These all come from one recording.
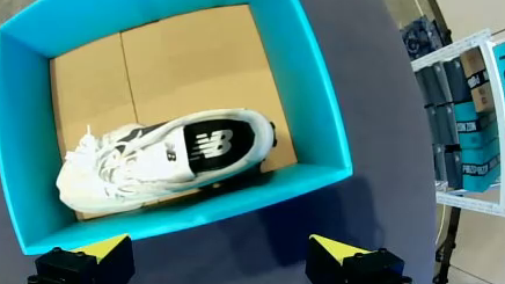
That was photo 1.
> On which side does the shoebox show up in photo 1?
left
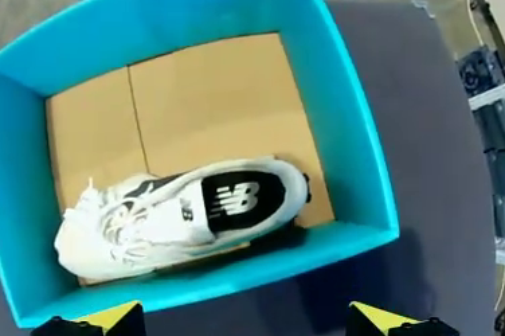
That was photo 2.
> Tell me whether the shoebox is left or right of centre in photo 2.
left
